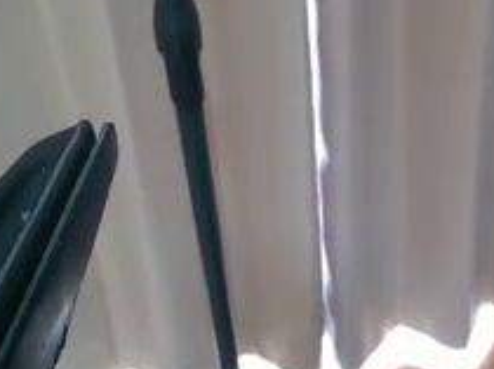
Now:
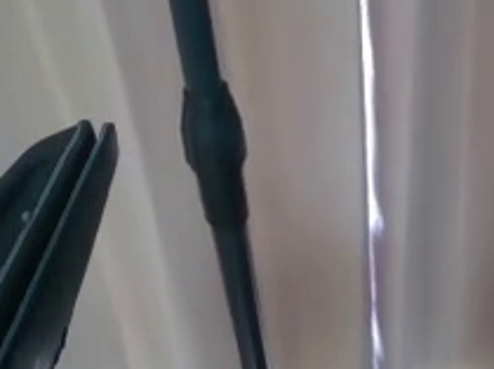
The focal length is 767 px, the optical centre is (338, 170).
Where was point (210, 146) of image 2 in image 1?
[175, 36]
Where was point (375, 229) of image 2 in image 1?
[321, 160]
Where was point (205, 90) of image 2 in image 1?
out of view
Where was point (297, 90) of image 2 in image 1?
[254, 39]
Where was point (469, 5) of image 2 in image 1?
out of view
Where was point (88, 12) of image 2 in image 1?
out of view
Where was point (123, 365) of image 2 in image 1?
[102, 295]
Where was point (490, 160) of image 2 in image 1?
[419, 108]
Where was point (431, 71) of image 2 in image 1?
[365, 25]
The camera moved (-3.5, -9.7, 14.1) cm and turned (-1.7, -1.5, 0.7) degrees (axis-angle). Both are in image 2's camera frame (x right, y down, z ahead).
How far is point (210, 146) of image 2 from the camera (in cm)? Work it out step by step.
Match in image 1: (175, 36)
Lens distortion: small
Corrected for the turn = (175, 36) rotated by (1.7, 1.5, -0.7) degrees = (193, 15)
Shift in y = 15 - 146 = -131 px
Pixels from centre = 15 - 170 = -155 px
Depth = (focal length * move down - pixels from centre * move ahead) / shift = (767 * (-9.7) - (-155) * 14.1) / (-131) = (-7439.9 - (-2185.5)) / (-131) = -5254.4 / (-131) = 40.1 cm
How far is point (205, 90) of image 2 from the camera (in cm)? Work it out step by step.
Match in image 1: out of view, so can't triangulate
Estimated depth: about 38.5 cm
